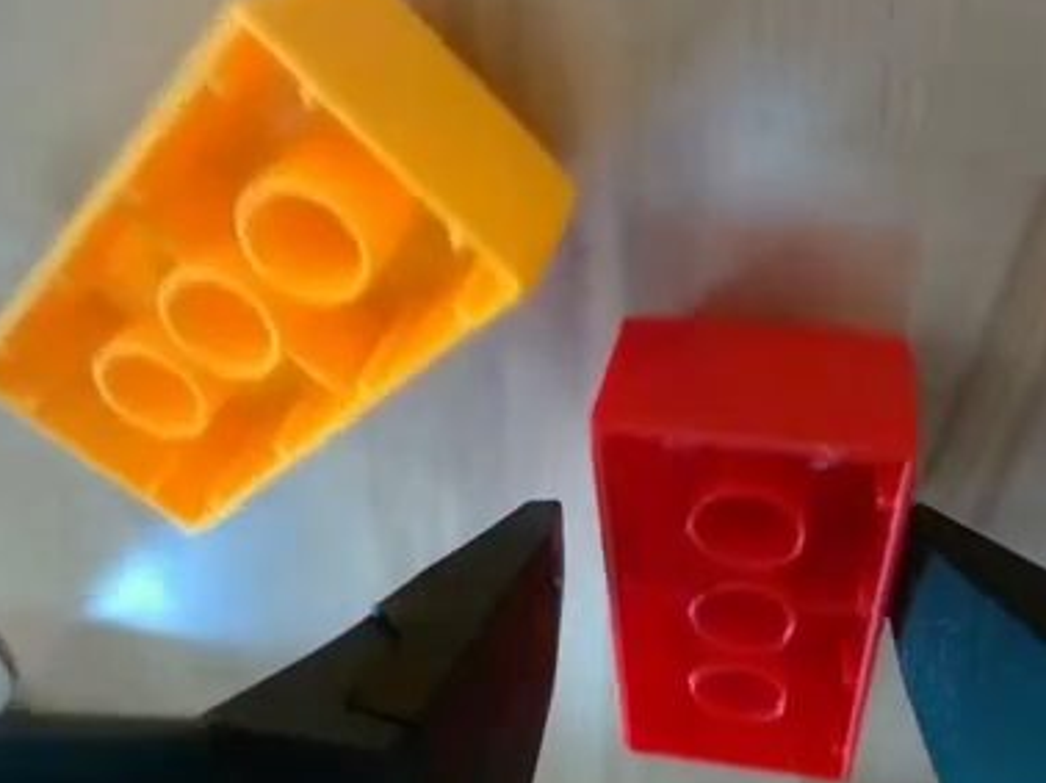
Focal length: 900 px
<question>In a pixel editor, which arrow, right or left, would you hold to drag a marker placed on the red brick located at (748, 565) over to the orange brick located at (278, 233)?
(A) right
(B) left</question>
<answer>(B) left</answer>
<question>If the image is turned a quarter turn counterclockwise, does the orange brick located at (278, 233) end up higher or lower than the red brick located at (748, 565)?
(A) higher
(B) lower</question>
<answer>(B) lower</answer>
